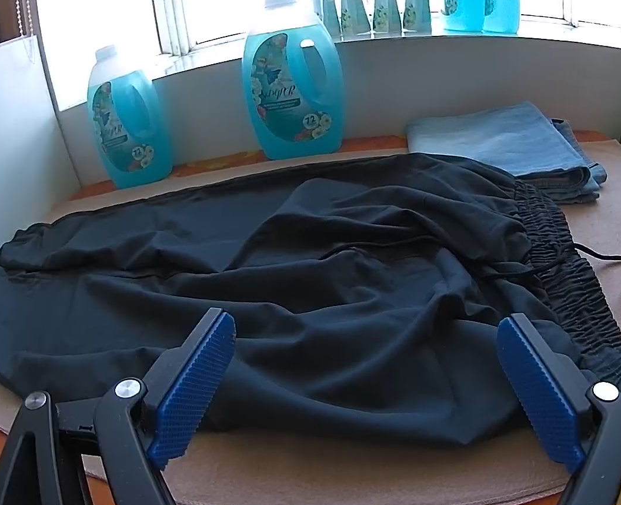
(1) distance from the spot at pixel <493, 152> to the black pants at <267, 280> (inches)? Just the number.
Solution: 14.3
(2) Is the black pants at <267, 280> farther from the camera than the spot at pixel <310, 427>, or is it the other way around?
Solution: black pants at <267, 280>
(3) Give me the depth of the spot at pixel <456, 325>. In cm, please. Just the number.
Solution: 24.2
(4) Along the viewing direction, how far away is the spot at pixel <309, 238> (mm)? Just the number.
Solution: 361
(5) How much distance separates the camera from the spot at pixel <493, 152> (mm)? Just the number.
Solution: 455
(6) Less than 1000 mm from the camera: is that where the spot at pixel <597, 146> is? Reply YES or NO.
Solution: YES.
